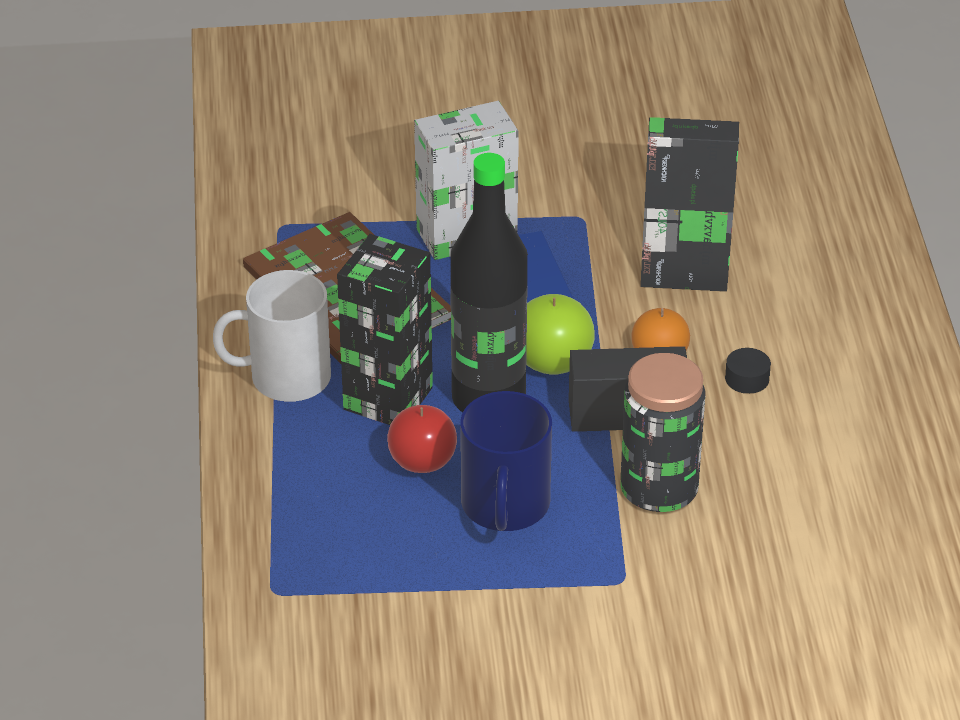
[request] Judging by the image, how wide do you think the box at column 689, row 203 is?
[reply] 0.09 metres.
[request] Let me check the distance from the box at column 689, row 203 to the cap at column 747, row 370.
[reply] 0.19 metres.
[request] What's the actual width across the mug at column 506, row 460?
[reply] 0.09 metres.
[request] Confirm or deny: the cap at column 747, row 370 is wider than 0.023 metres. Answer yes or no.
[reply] Yes.
